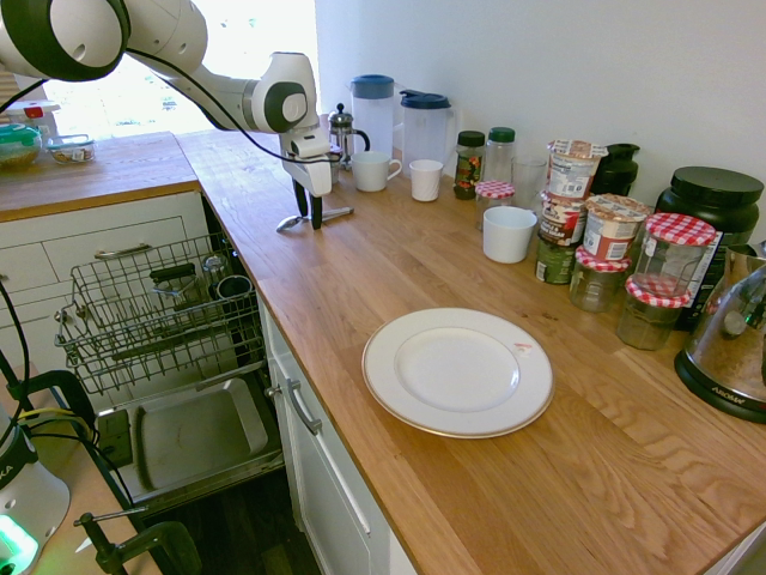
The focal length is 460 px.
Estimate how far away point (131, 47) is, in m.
0.559
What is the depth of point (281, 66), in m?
0.808
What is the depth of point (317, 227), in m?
1.002
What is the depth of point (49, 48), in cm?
41.5
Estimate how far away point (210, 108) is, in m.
0.810
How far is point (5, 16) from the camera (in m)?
0.402
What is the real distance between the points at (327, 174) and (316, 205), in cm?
8.8
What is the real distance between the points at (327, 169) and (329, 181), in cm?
2.4
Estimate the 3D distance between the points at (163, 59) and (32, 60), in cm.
18.4
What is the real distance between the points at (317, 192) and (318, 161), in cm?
6.0
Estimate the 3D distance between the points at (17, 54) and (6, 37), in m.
0.016
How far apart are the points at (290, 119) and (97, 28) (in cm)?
39.4
